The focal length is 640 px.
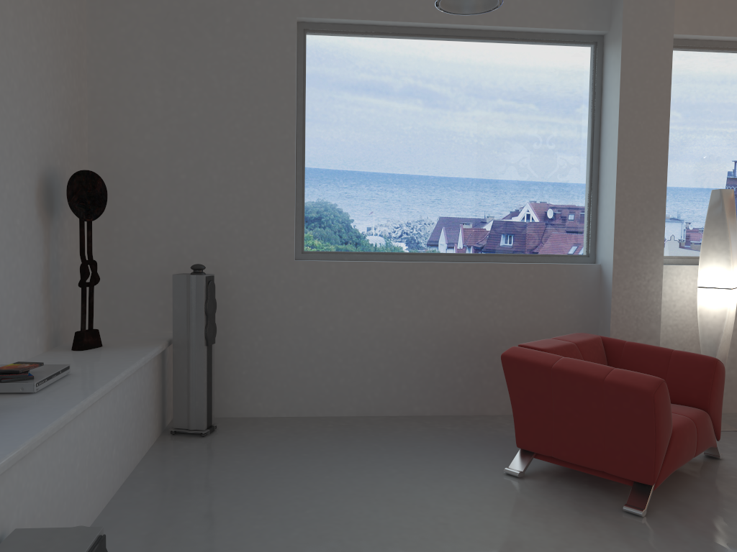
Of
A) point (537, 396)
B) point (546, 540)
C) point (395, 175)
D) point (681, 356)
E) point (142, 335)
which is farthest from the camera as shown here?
point (395, 175)

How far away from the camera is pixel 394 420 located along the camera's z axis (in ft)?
15.9

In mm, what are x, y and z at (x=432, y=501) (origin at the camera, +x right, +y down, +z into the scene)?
(336, 1191, 3368)

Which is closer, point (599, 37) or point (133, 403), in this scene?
point (133, 403)

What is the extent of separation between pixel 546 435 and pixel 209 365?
2.28 m

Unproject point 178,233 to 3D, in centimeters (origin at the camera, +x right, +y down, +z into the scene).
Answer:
(-141, -32, 473)

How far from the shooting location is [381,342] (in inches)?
194

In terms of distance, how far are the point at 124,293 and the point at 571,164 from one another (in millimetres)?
3588

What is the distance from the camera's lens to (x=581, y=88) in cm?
506

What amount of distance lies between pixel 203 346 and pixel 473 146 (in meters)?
2.55

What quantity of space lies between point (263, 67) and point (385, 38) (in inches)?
38.2

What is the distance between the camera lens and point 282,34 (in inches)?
185

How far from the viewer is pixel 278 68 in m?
4.72

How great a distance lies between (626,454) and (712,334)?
1875mm

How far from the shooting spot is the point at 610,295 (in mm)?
4863

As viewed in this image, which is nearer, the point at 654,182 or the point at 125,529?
the point at 125,529

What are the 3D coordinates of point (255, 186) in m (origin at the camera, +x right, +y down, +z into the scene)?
(-0.85, -0.67, 4.76)

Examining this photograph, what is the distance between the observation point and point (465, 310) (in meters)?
4.96

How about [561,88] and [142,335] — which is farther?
[561,88]

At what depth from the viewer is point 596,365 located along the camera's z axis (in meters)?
3.53

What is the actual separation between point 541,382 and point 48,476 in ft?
8.32

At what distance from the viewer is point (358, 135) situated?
4.93 m

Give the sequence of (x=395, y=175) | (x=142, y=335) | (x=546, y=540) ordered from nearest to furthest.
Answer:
(x=546, y=540) → (x=142, y=335) → (x=395, y=175)
